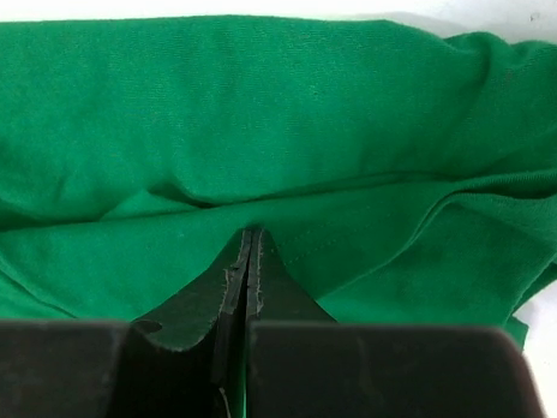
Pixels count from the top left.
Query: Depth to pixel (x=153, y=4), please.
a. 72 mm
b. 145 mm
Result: b
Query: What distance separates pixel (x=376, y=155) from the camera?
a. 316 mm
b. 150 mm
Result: b
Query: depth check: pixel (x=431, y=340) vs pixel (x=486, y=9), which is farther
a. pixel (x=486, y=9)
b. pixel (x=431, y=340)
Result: a
